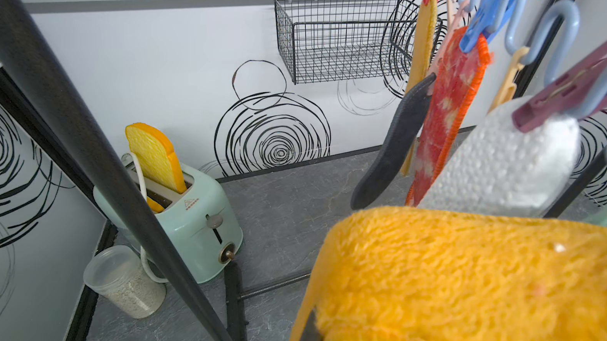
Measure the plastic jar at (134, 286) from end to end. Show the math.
True size ~ 13.3 cm
Opposite edges: (94, 256), (160, 305)
Size in the image = sqrt((160 - 94)**2 + (305 - 256)**2) = 82 px
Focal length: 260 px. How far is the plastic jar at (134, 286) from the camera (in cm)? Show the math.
Distance = focal length * true size / size in the image = 260 * 13.3 / 82 = 42.2 cm
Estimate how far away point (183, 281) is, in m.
0.225
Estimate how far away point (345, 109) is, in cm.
72.3
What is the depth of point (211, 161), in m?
0.682
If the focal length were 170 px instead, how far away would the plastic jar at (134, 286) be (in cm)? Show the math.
Distance = focal length * true size / size in the image = 170 * 13.3 / 82 = 27.6 cm
